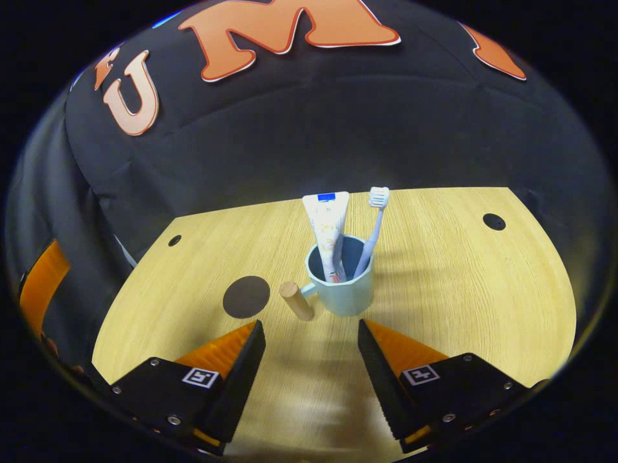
From this vantage point, how far off is the surface at (203, 190), in cm? Just the number. -> 56.1
Based on this photo, what's the distance between the surface at (254, 256) and the surface at (460, 155), in cm? Just the number. -> 50.8
Give me the range from the camera to the surface at (387, 166). Measure in cm. Just the number. -> 42.0
